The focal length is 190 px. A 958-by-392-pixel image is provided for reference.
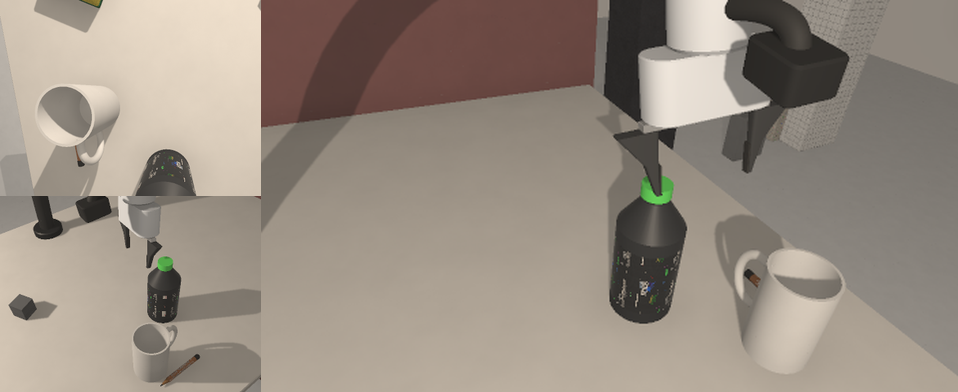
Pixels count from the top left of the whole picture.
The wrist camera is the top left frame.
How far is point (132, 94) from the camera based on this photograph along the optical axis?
300mm

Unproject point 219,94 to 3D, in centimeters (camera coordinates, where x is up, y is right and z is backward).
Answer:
(0.6, 13.0, -27.2)

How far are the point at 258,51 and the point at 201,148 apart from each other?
15.9 centimetres

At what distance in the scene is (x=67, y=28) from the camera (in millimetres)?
317

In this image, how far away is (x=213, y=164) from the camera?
0.910ft

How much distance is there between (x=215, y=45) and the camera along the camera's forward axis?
271 mm

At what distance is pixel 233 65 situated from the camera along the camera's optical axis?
0.267 m

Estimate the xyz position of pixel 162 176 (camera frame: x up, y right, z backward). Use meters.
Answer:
(-0.084, 0.034, -0.198)

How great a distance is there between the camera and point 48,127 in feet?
0.756

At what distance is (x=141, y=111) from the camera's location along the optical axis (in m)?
0.298

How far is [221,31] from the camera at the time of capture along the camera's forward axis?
26.9 cm

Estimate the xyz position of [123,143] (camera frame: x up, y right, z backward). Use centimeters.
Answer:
(-7.2, -1.1, -30.6)

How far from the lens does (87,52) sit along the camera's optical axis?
31.2 cm
